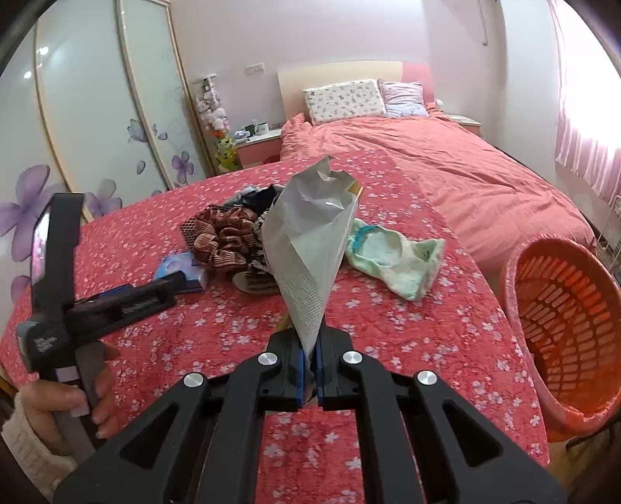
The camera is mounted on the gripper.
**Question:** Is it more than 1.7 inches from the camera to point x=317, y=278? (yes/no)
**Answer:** Yes.

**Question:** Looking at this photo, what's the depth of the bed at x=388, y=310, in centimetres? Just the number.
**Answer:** 18.6

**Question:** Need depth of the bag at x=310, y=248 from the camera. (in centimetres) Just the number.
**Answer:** 10.2

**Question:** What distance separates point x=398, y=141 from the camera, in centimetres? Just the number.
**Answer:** 125.5

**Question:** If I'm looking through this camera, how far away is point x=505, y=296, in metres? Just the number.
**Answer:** 0.175

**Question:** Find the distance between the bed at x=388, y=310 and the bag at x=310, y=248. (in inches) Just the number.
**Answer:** 4.6

